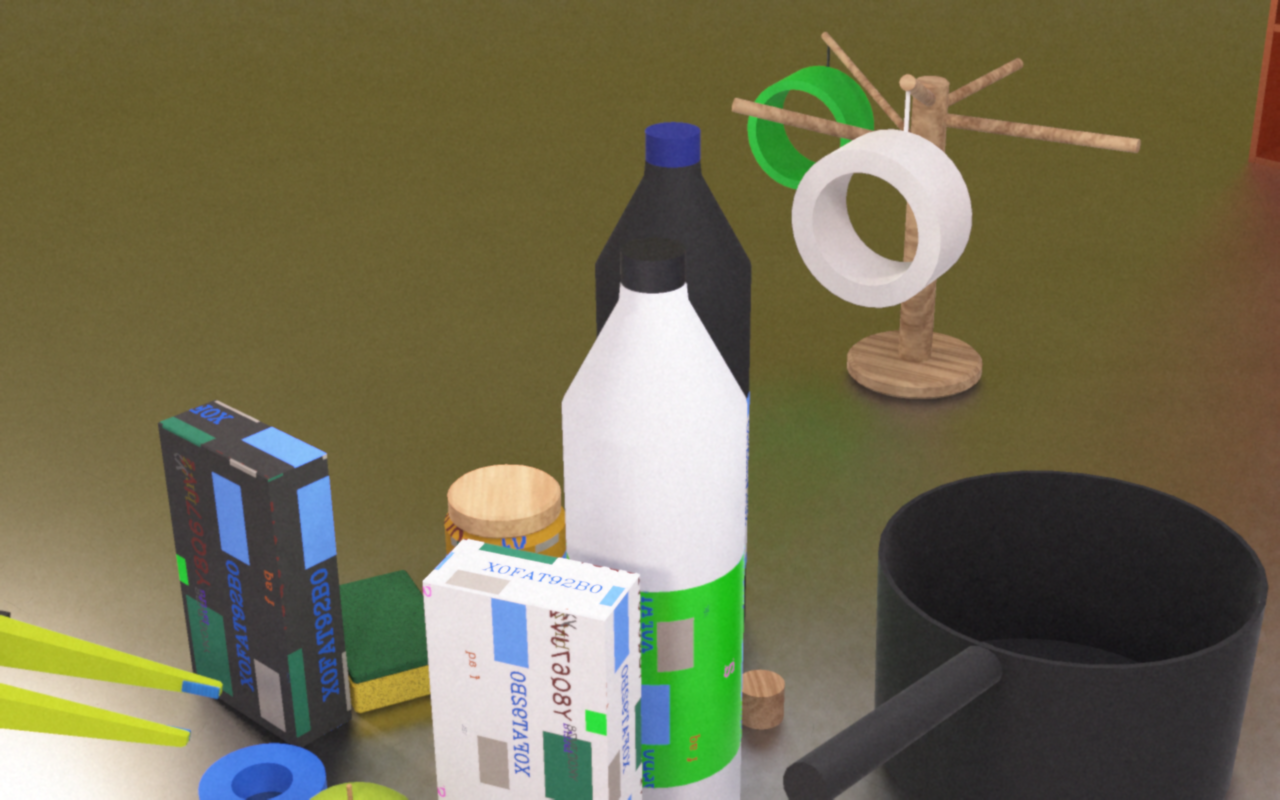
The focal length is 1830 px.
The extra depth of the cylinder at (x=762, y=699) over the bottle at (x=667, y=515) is 169 mm.
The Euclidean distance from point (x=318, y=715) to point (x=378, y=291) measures 650 mm.
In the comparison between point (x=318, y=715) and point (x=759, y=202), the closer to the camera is point (x=318, y=715).
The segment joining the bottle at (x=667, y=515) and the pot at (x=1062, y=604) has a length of 342 mm.
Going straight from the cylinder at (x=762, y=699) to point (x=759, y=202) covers 863 mm.
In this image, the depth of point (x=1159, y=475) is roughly 1286 mm.
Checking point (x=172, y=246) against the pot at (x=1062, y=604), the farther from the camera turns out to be point (x=172, y=246).
